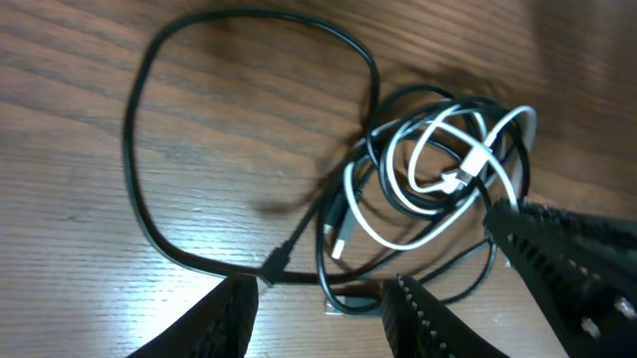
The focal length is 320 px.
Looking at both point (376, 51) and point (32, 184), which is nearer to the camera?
point (32, 184)

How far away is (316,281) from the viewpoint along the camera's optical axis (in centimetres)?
20.9

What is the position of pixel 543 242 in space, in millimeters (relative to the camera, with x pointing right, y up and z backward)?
(103, -29, -147)

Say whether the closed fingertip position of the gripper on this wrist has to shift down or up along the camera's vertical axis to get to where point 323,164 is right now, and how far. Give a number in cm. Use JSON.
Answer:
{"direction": "up", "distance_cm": 4.3}

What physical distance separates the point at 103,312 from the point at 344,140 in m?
0.163

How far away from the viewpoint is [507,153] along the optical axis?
224 millimetres

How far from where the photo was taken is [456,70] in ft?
0.668

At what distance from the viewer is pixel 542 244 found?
0.148 meters

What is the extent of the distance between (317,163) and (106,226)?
0.114 m

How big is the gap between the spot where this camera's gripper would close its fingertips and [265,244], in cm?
10.1

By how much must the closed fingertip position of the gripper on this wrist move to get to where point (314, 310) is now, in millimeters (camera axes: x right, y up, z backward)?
(-4, -53, -119)

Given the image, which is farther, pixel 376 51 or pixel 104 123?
pixel 376 51

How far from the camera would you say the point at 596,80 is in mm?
243

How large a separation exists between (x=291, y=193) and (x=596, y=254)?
5.69 inches

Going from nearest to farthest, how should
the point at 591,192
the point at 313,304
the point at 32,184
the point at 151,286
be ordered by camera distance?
the point at 32,184, the point at 151,286, the point at 313,304, the point at 591,192

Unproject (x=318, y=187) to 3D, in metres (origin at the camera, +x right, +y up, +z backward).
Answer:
(-0.001, -0.005, -0.193)

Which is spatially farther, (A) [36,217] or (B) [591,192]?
(B) [591,192]

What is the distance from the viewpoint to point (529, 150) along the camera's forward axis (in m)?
0.231

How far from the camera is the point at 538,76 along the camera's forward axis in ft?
0.739

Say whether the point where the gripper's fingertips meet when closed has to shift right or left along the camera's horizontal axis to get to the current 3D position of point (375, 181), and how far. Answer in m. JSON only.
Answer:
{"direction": "right", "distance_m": 0.036}

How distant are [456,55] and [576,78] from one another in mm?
110

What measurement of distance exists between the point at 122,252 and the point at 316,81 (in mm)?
137

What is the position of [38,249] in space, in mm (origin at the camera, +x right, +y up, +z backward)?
(-137, -34, -155)

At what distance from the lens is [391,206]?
213 mm

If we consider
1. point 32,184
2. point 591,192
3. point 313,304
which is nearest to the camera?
point 32,184

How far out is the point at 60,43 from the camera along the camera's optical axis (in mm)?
139

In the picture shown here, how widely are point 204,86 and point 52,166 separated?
79mm
